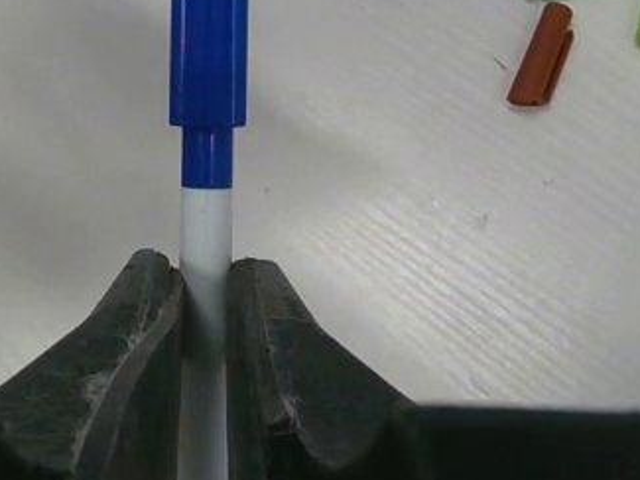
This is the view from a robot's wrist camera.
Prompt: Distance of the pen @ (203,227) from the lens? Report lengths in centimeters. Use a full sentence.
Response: Seen from the camera, the pen @ (203,227) lies at a depth of 14.0 cm.

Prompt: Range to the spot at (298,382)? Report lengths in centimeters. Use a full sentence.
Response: The z-distance from the camera to the spot at (298,382) is 9.1 cm.

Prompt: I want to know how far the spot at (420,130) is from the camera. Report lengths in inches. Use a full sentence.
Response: The distance between the lens and the spot at (420,130) is 13.0 in.

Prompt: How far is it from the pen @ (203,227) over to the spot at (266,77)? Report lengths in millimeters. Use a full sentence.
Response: The straight-line distance between the pen @ (203,227) and the spot at (266,77) is 214 mm.

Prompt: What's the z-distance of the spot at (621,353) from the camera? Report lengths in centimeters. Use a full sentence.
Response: From the lens, the spot at (621,353) is about 30.2 cm away.

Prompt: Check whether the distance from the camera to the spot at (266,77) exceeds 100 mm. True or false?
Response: True

